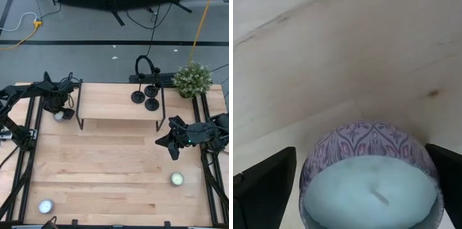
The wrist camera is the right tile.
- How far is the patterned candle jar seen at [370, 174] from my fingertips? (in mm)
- 27 millimeters.
